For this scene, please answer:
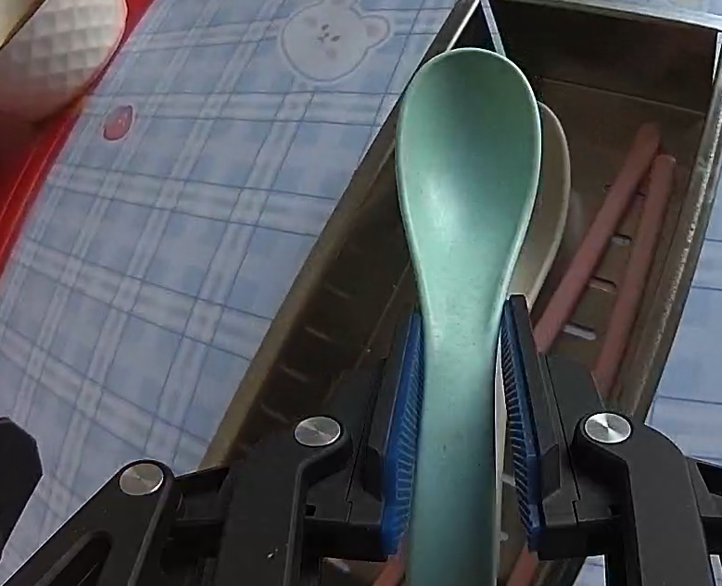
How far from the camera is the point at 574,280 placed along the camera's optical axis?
0.161 meters

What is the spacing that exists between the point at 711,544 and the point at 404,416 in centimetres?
5.2

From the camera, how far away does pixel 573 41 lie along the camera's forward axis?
0.553 ft

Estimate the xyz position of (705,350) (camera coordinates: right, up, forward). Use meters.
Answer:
(0.096, -0.020, 0.141)

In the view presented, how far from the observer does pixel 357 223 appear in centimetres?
16.0

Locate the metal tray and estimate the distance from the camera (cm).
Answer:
[709,145], 12.0 cm

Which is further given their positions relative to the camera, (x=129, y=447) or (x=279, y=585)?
(x=129, y=447)

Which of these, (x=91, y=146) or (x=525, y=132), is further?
(x=91, y=146)

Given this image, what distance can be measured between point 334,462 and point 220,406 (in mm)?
130

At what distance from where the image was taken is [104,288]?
252 millimetres

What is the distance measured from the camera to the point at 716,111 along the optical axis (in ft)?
0.400

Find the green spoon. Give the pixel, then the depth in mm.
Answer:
(464, 273), 123 mm

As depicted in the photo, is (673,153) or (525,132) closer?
(525,132)

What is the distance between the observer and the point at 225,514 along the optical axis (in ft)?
0.253

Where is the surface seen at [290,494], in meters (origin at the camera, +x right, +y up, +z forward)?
(-0.010, -0.027, 0.074)

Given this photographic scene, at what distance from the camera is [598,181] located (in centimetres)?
17.2

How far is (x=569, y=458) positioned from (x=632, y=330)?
0.285 ft

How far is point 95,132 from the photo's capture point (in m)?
0.308

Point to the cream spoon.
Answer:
(553, 200)
